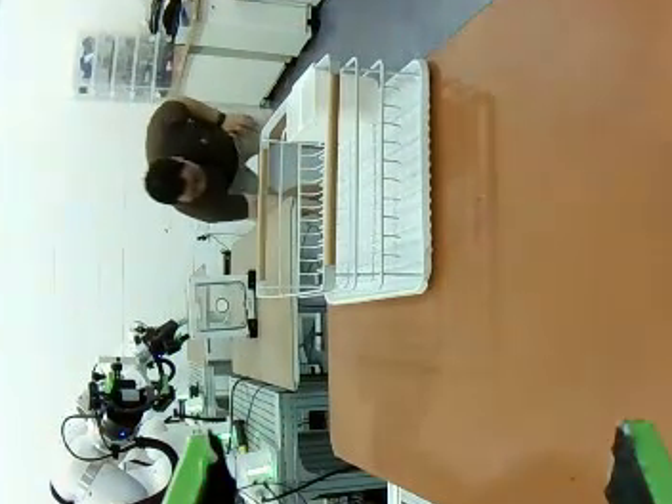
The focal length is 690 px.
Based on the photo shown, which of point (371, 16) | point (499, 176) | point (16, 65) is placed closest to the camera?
point (499, 176)

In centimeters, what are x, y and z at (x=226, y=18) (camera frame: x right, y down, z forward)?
(-77.3, -157.7, 449.3)

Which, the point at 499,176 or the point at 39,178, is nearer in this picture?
the point at 499,176

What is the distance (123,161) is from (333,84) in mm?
4958

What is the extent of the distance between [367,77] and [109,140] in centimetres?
498.9

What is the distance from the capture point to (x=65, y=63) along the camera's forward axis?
5321 millimetres

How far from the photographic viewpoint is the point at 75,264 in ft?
17.582

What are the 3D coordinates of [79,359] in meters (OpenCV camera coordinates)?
(-2.110, 0.852, 5.349)

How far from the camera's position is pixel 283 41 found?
15.954ft

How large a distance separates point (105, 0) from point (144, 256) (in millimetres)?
2180

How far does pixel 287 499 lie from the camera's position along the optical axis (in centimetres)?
209.4

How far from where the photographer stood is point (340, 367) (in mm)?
1204

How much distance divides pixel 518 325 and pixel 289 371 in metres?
1.513

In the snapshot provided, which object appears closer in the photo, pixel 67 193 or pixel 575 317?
pixel 575 317

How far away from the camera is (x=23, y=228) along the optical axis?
5.234 meters

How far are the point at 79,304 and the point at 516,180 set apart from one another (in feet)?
17.121

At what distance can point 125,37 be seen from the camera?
5345mm

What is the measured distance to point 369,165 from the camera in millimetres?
918

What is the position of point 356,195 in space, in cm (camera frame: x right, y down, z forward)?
(2.5, -7.4, 90.7)

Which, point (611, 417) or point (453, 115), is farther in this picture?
point (453, 115)

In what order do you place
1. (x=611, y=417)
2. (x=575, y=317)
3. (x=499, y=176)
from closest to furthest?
(x=611, y=417) < (x=575, y=317) < (x=499, y=176)

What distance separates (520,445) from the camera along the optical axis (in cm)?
66.1

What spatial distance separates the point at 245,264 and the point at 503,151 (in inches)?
87.40
